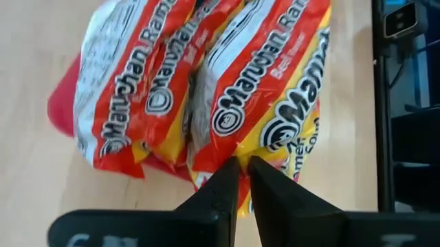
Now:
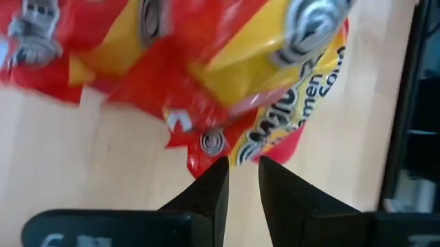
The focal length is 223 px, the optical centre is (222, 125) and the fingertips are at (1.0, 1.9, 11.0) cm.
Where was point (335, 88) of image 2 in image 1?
[321, 139]
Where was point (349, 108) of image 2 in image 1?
[337, 154]
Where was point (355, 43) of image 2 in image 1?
[331, 101]
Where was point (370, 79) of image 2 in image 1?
[350, 126]
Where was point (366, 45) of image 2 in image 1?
[341, 100]
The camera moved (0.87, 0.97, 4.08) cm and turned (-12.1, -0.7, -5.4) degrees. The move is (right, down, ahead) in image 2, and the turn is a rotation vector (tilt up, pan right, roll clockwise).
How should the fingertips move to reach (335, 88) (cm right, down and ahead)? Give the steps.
Match in image 1: (321, 139)
Lens distortion: small
With the camera's turn undone = (321, 139) rotated by (12.1, 0.7, 5.4) degrees = (325, 101)
Disparity in y = 101 - 88 = 13 px
Pixels from centre = 101 - 125 = -24 px
Depth = (focal length × move down - pixels from centre × move ahead) / disparity = (223 × 0.97 - (-24) × 4.08) / 13 = (216.31 - (-97.92)) / 13 = 314.23 / 13 = 24.2 cm
Right of the camera = (x - centre x) × depth / focal length = (335 - 222) × 24.2 / 223 = 12.3 cm
Down from the camera = (y - centre y) × depth / focal length = (88 - 125) × 24.2 / 223 = -4.0 cm
Offset = (right, down, depth) - fingertips = (12.3, -4.0, 24.2) - (1.0, 1.9, 11.0) = (11.3, -5.9, 13.2) cm
Between the fingers? no
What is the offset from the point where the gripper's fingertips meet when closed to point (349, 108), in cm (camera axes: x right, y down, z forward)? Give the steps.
Match in image 1: (337, 154)
Lens distortion: small
With the camera's turn undone = (337, 154) rotated by (12.1, 0.7, 5.4) degrees = (338, 118)
Disparity in x = 338 - 349 = -11 px
Pixels from centre = 338 - 222 = 116 px
Depth = (focal length × move right - pixels from centre × move ahead) / disparity = (223 × 0.87 - 116 × 4.08) / (-11) = (194.01 - 473.28) / (-11) = -279.27 / (-11) = 25.4 cm
Right of the camera = (x - centre x) × depth / focal length = (349 - 222) × 25.4 / 223 = 14.5 cm
Down from the camera = (y - centre y) × depth / focal length = (108 - 125) × 25.4 / 223 = -1.9 cm
Offset = (right, down, depth) - fingertips = (14.5, -1.9, 25.4) - (1.0, 1.9, 11.0) = (13.5, -3.8, 14.4) cm
Between the fingers? no
